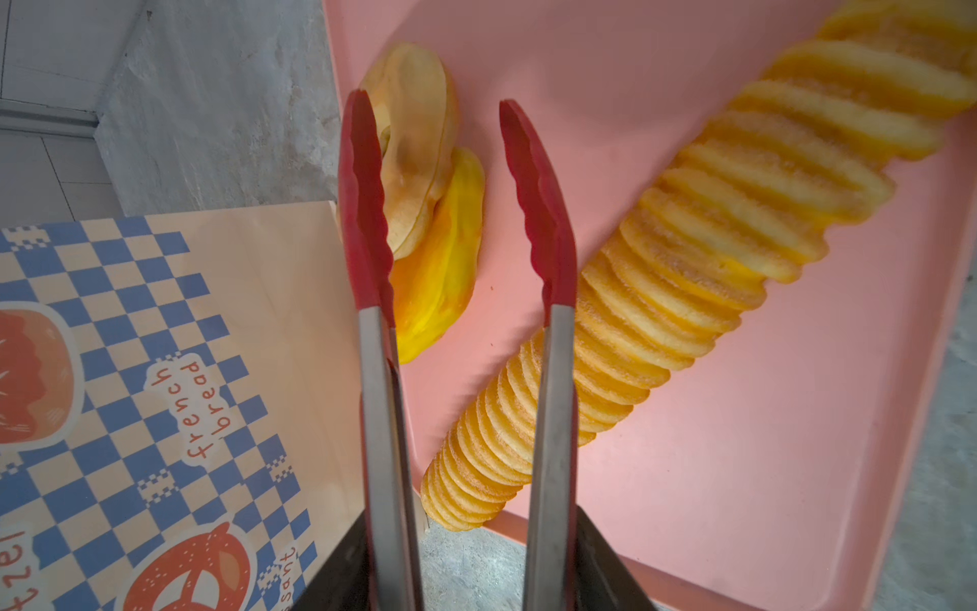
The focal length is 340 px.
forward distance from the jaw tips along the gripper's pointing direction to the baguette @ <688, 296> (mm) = 59
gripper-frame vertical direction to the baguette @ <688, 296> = up
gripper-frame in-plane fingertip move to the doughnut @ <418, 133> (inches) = 1 left and 4 up
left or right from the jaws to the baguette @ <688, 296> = right
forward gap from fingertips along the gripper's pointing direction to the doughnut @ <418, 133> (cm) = 11
